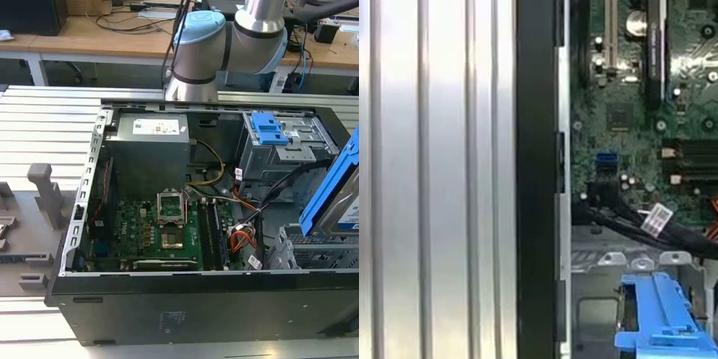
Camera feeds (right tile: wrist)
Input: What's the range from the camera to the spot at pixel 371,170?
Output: Approx. 0.476 metres
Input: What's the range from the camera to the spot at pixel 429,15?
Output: Approx. 0.475 metres
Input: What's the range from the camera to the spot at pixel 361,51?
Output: Approx. 0.480 metres
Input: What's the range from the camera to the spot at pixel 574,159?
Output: Approx. 0.431 metres
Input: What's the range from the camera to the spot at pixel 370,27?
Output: Approx. 0.481 metres
